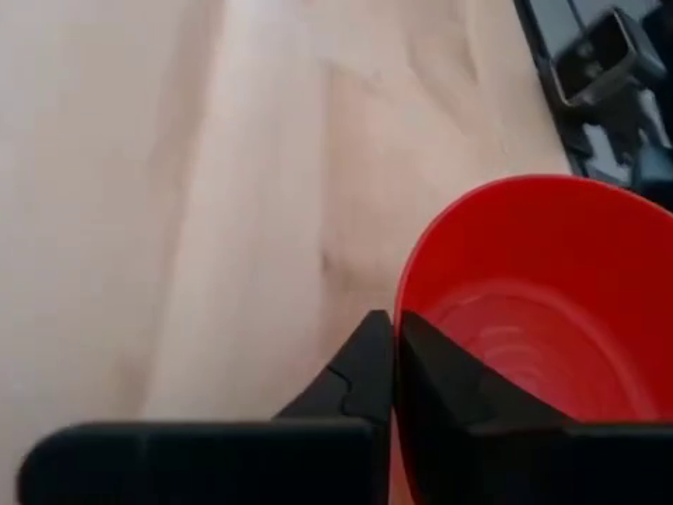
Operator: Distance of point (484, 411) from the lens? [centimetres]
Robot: Roughly 6.0 cm
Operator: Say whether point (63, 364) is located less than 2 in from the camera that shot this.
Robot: No
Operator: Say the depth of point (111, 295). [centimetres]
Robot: Roughly 12.6 cm
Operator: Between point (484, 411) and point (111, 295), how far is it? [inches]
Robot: Roughly 4.2 in
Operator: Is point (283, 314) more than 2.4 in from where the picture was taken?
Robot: Yes
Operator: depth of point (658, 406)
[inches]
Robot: Roughly 5.4 in
